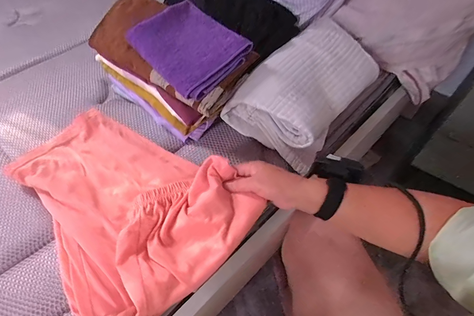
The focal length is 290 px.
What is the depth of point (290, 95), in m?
0.48
